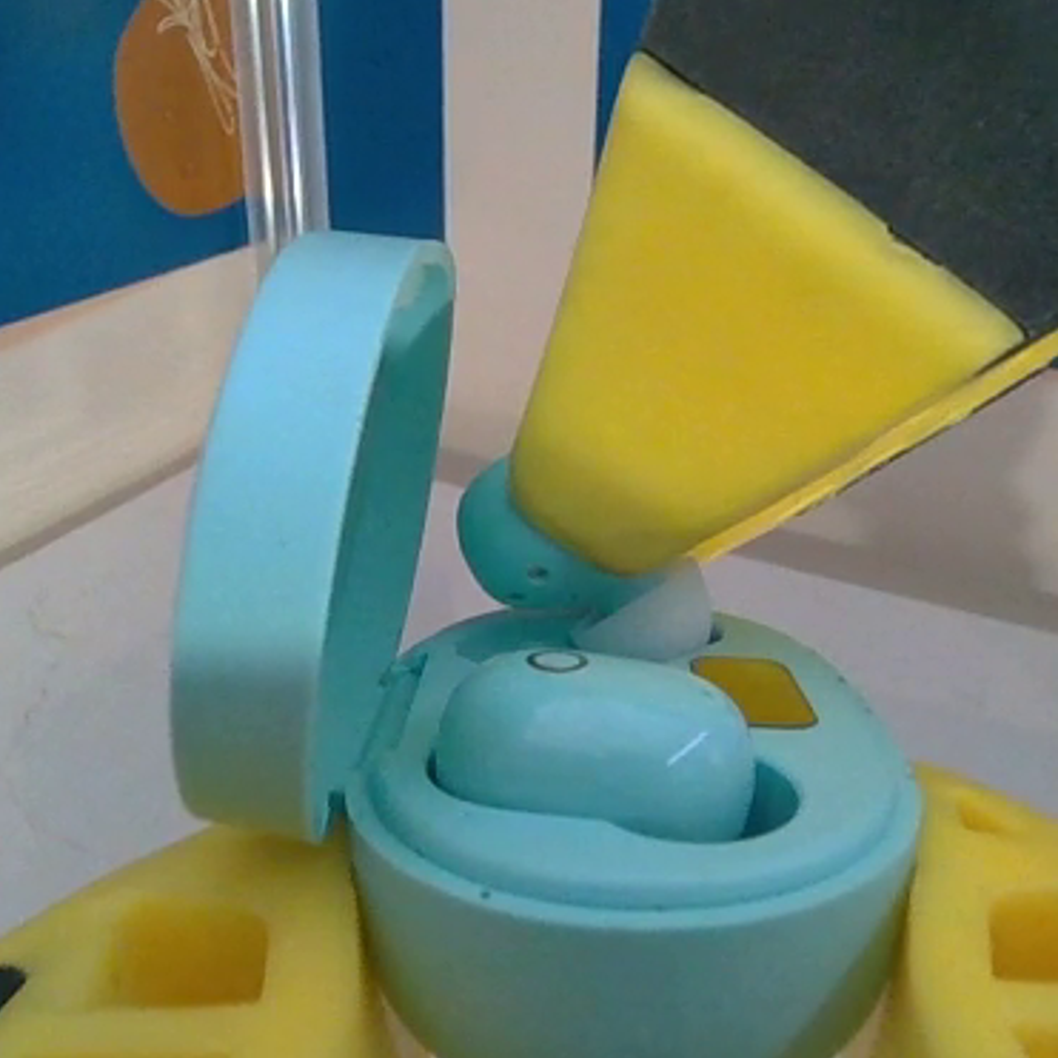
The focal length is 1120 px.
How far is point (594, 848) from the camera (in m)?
0.06
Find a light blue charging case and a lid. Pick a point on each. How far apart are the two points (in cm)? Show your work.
Light blue charging case: at (583, 965), depth ~ 6.0 cm
Lid: at (323, 437), depth ~ 5.9 cm
Offset across the image ~ 3.2 cm
Depth offset = 6.0 - 5.9 = 0.1 cm
Straight-line distance = sqrt(offset across the image**2 + depth offset**2) = sqrt(3.2**2 + 0.1**2) = 3.2 cm
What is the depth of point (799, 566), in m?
0.73
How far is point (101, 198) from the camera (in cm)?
67.2
